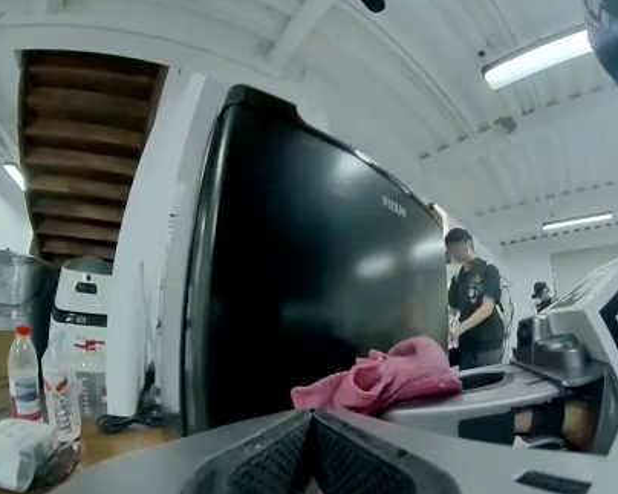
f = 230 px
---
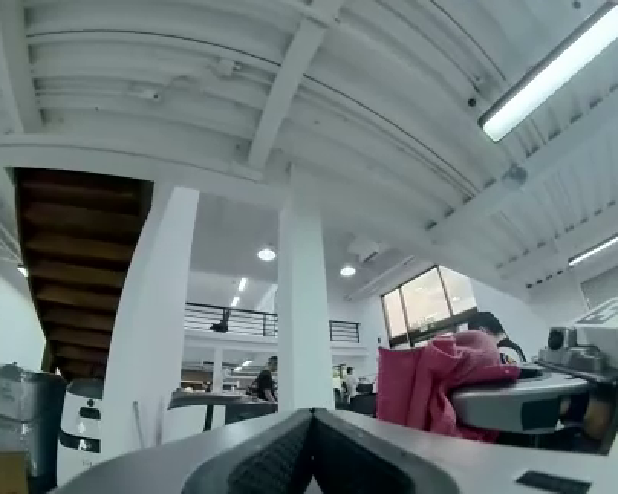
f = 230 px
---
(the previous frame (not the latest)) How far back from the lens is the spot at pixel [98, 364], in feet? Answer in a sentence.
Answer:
Its depth is about 3.2ft.
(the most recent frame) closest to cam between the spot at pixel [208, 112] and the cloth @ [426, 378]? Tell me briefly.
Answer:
The cloth @ [426, 378], it seems.
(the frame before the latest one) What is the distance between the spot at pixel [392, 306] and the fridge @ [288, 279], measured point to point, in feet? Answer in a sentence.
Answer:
I get 0.5ft.
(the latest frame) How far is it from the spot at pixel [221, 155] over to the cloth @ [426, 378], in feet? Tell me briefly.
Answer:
Around 5.5ft.
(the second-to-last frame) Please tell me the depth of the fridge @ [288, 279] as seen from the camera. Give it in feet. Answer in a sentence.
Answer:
I'd say 0.6ft.
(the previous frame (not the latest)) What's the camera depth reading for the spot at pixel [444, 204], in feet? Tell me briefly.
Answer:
Approximately 9.8ft.
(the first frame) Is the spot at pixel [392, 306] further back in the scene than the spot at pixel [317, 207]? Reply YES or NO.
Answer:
YES.
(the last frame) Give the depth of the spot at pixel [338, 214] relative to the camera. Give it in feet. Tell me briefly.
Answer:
6.0ft or so.
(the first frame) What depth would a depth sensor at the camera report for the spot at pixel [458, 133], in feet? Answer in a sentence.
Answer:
I'd say 6.8ft.
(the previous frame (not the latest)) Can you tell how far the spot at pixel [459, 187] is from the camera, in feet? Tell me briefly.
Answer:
Around 9.4ft.
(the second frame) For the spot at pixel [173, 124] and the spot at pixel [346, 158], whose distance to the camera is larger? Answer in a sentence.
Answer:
My answer is the spot at pixel [346, 158].
